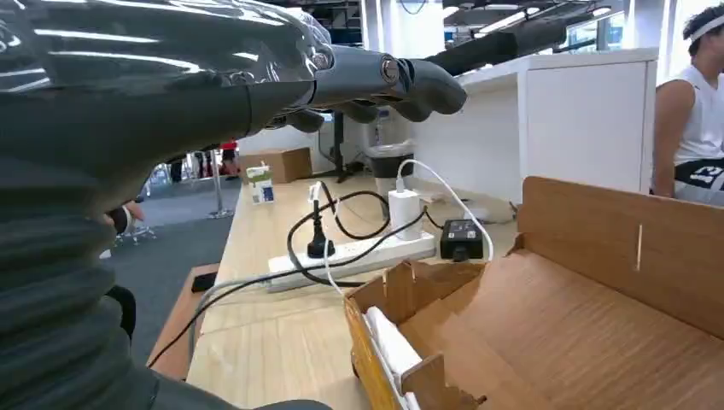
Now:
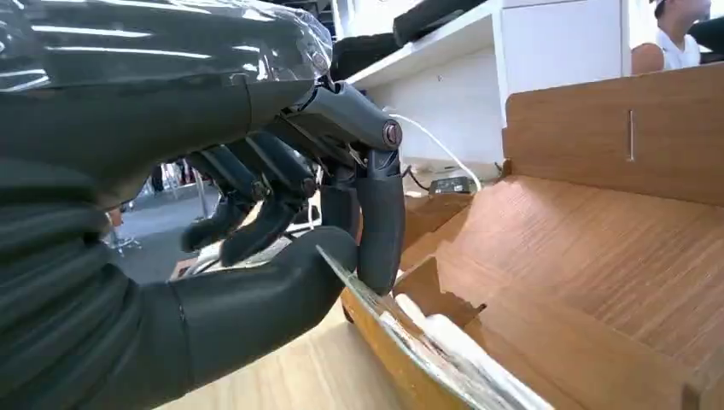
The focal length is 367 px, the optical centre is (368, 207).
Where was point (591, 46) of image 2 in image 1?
[614, 109]
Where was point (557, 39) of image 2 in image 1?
[581, 101]
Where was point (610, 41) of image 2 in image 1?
[634, 106]
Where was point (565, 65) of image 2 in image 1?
[587, 126]
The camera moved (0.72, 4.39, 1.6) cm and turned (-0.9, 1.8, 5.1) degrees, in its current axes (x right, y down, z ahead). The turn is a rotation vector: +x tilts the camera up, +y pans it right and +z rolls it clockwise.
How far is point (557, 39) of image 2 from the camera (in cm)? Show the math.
Match in image 1: (581, 101)
Lens distortion: small
With the camera's turn undone = (581, 101) rotated by (0.9, -1.8, -5.1) degrees = (557, 79)
Parallax in y = 79 − 39 = 40 px
Pixels from centre = 79 − 207 = -128 px
Depth = (focal length × move down − pixels from centre × move ahead) ÷ parallax = (367 × 4.39 − (-128) × 1.6) ÷ 40 = (1611.13 − (-204.8)) ÷ 40 = 1815.93 ÷ 40 = 45.4 cm
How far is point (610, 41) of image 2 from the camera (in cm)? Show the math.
Match in image 1: (634, 106)
Lens distortion: small
With the camera's turn undone = (634, 106) rotated by (0.9, -1.8, -5.1) degrees = (608, 80)
Parallax in y = 80 − 41 = 39 px
Pixels from centre = 80 − 207 = -127 px
Depth = (focal length × move down − pixels from centre × move ahead) ÷ parallax = (367 × 4.39 − (-127) × 1.6) ÷ 39 = (1611.13 − (-203.2)) ÷ 39 = 1814.33 ÷ 39 = 46.5 cm
